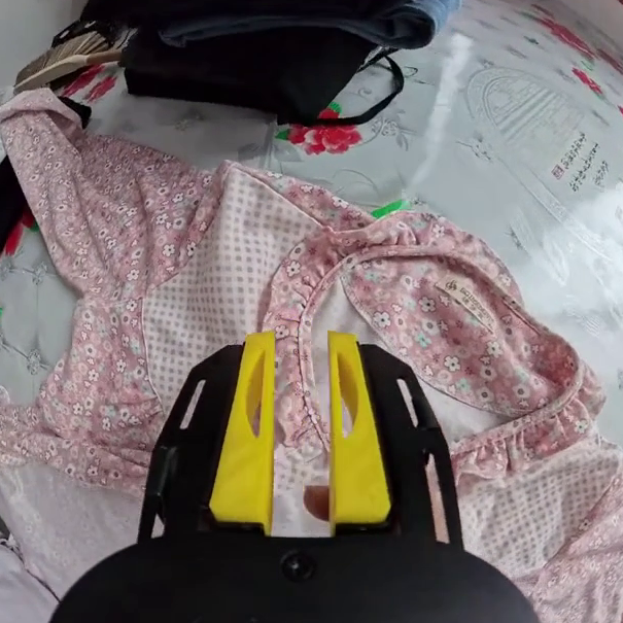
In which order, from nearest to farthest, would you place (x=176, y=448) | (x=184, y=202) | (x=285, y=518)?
(x=176, y=448) → (x=285, y=518) → (x=184, y=202)

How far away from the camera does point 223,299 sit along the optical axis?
238 mm

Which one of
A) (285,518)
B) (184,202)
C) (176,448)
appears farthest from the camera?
(184,202)

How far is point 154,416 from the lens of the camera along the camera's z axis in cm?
22.3

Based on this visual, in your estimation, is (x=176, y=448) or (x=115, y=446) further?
(x=115, y=446)

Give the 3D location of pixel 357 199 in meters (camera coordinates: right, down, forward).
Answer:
(0.046, -0.109, 0.271)

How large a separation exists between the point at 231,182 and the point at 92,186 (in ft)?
0.77

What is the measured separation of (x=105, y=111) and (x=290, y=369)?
52.8cm

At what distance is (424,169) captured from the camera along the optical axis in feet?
0.91

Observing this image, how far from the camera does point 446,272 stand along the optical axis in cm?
23.7

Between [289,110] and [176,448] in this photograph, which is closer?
[176,448]

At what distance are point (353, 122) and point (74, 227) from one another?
35.9 centimetres

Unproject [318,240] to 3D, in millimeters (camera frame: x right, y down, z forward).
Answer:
(7, -61, 244)

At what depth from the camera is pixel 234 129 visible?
30.6 centimetres

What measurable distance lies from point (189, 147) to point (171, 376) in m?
0.27

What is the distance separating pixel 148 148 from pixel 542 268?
0.48m

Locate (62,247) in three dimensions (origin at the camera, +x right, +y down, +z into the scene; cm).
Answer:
(-29.9, -8.8, 26.6)

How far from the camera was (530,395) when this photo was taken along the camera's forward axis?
192 millimetres

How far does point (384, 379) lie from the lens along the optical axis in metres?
0.09

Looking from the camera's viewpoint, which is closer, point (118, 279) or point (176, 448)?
point (176, 448)

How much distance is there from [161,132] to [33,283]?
27.1 centimetres

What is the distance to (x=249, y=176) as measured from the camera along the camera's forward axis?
22.5 centimetres

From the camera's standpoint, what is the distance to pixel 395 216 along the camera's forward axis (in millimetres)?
244
